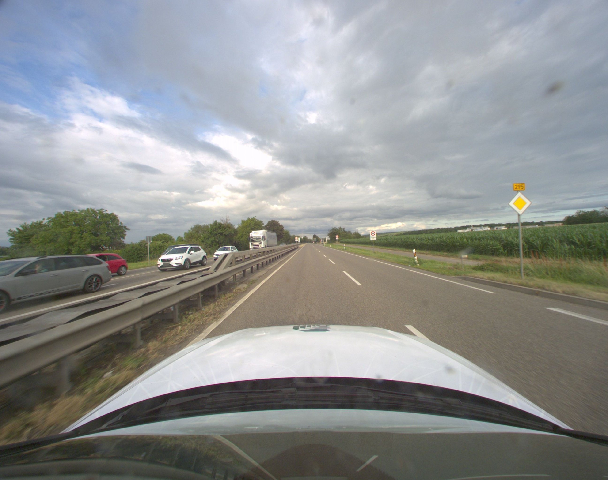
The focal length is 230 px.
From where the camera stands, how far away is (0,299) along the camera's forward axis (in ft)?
19.5

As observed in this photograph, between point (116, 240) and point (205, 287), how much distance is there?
2777 inches

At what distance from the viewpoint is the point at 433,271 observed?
11.1 m

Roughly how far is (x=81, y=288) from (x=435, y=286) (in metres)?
12.1

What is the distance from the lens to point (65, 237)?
5024cm

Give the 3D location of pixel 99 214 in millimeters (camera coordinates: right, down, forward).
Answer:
(-51102, -5829, 55629)

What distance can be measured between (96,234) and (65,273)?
70.7m

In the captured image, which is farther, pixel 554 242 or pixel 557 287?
pixel 554 242

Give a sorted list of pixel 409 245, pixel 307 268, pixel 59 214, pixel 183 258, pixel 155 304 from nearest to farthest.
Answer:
pixel 155 304 → pixel 307 268 → pixel 183 258 → pixel 409 245 → pixel 59 214

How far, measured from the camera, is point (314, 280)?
8.86 meters

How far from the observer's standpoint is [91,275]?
8.42 meters

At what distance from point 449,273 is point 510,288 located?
340 cm

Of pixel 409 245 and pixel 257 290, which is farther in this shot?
pixel 409 245

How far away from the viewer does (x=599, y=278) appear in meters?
7.54

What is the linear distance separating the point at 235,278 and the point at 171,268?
8.29 metres

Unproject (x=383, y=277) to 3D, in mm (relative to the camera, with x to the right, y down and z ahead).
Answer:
(3099, 1583, 9393)

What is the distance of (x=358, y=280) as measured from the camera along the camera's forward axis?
349 inches

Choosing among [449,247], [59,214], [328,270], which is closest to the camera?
[328,270]

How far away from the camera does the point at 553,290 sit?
5.93 meters

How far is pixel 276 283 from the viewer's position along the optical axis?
8139 mm

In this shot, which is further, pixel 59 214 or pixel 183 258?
pixel 59 214

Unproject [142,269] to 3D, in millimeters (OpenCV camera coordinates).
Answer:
(-13372, 2430, 18403)

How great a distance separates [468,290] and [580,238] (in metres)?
15.0
